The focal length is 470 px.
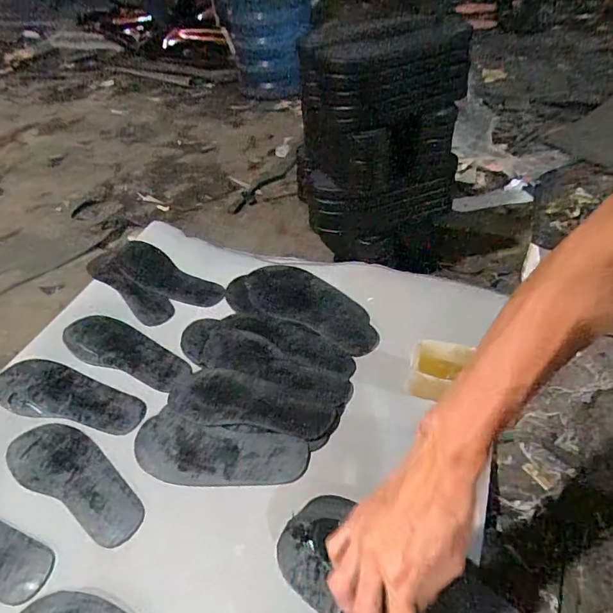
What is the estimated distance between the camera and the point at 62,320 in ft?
2.526

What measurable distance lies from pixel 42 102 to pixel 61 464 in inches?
47.27

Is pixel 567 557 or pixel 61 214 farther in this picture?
pixel 61 214

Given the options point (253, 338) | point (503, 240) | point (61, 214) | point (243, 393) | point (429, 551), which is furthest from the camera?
point (61, 214)

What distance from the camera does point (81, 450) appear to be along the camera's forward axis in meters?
0.636

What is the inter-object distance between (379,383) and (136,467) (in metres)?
0.347

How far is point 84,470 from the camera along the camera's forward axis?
0.614 metres

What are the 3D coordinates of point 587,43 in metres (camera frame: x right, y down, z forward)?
(0.665, -0.622, 1.114)

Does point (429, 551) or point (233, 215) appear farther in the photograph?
point (233, 215)

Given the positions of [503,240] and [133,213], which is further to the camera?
[133,213]

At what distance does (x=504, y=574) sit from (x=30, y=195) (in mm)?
1142

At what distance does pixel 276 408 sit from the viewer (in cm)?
63.9

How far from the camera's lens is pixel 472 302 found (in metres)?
0.738

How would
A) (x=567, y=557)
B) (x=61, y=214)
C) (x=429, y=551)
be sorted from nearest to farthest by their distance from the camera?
(x=429, y=551) → (x=567, y=557) → (x=61, y=214)

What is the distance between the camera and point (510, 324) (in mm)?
383

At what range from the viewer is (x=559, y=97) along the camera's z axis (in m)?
1.220

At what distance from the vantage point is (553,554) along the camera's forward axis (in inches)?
19.64

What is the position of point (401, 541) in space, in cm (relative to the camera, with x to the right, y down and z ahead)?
(6.9, 17.0, 34.0)

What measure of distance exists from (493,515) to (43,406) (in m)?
0.618

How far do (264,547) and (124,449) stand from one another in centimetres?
24.2

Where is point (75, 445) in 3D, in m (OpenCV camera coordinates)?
(-0.315, 0.191, 0.642)

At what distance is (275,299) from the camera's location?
805mm

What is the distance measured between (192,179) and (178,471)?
2.364 feet
